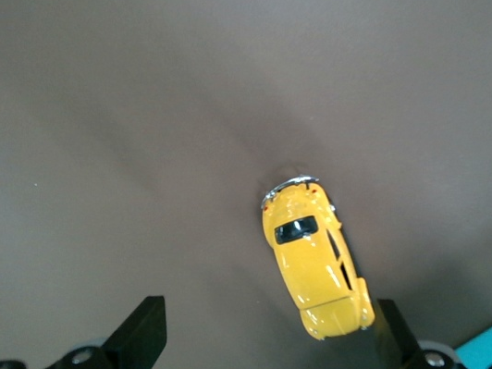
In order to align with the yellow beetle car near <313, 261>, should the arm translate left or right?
right
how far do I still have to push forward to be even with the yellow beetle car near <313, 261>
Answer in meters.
approx. 0.049 m
